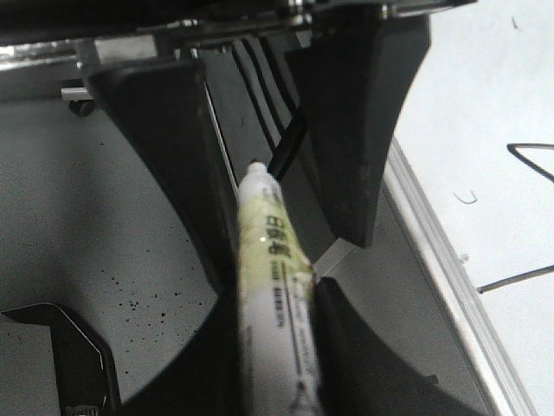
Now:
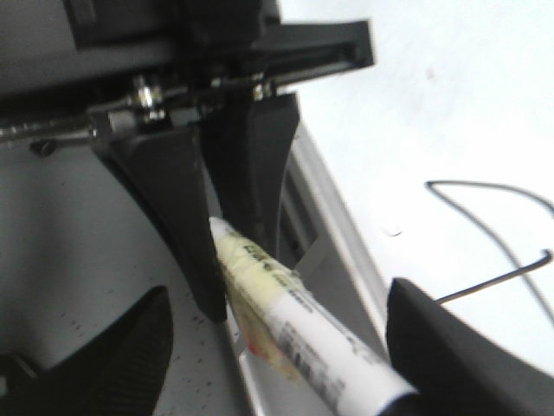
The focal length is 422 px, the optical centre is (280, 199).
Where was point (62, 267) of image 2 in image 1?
[102, 225]
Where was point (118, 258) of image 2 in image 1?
[154, 218]
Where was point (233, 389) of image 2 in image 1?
hidden
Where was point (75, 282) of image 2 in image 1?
[114, 240]
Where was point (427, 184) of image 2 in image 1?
[509, 146]
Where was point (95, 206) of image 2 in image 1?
[132, 166]
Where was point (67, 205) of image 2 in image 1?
[106, 165]
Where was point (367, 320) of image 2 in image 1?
[434, 290]
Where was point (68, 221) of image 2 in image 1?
[107, 180]
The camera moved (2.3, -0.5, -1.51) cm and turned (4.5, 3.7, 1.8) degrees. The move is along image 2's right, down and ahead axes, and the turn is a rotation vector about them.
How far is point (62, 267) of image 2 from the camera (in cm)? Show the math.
In image 1: (102, 225)
Lens distortion: small
With the camera's turn undone = (102, 225) rotated by (-4.5, -3.7, -1.8) degrees = (69, 266)
Disparity in x = 69 - 62 = 7 px, too small to triangulate
Estimated depth: about 113.8 cm
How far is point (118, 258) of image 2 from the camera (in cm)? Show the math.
In image 1: (154, 218)
Lens distortion: small
With the camera's turn undone = (154, 218) rotated by (-4.5, -3.7, -1.8) degrees = (124, 257)
Disparity in x = 124 - 118 = 6 px, too small to triangulate
Estimated depth: about 119.4 cm
